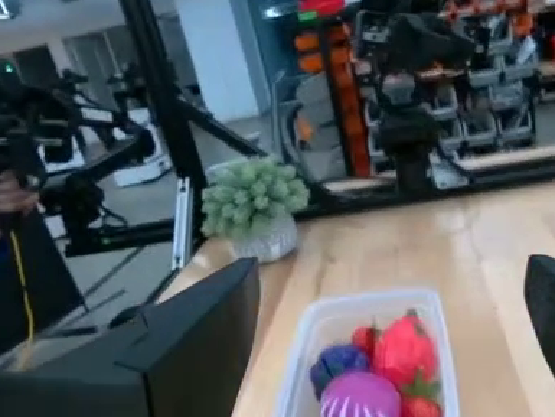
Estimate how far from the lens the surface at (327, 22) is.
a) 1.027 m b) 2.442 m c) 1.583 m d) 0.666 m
b) 2.442 m
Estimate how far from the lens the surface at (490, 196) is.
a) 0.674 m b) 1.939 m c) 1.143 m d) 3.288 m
a) 0.674 m
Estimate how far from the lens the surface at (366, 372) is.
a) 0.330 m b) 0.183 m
a) 0.330 m
